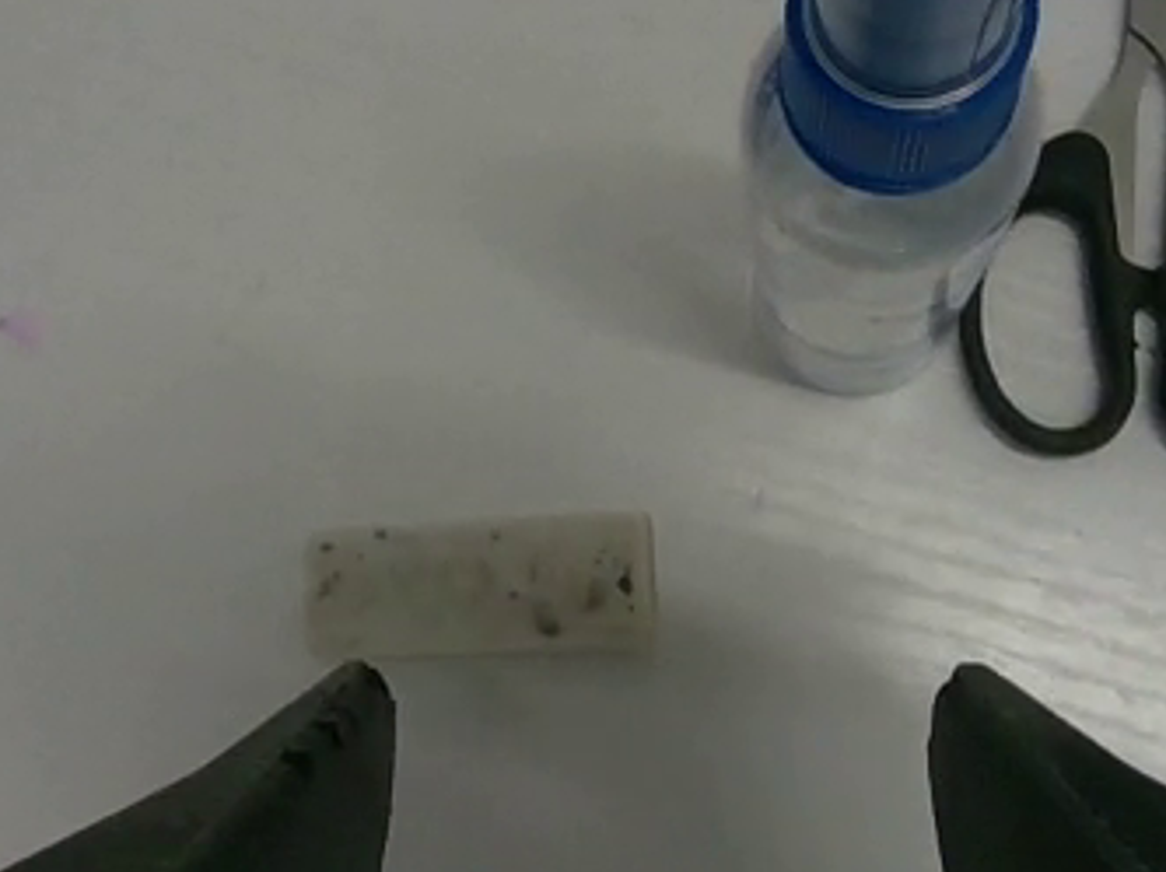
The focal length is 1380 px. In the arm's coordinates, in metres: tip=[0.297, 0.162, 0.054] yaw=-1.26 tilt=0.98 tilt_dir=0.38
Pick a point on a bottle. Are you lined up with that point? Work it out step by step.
Bottle: pixel (891, 110)
Spot straight below the gripper: (707, 696)
Gap right in the image ~ 0.025 m
Gap up in the image ~ 0.051 m
Image right, in the arm's axes = (cos(yaw), sin(yaw)) = (cos(-1.26), sin(-1.26)) = (0.306, -0.952)
Image up, in the arm's axes = (-sin(yaw), cos(yaw)) = (0.952, 0.306)
Move = gap right * image right + gap up * image up = 0.025 * (0.306, -0.952) + 0.051 * (0.952, 0.306) = (0.056, -0.008) m
New position = tip + move = (0.297, 0.162) + (0.056, -0.008) = (0.353, 0.154) m
Length of the move = sqrt(0.056**2 + (-0.008)**2) = 0.057 m
Lined up (within 0.02 m)? 0.057 >= 0.02, so no
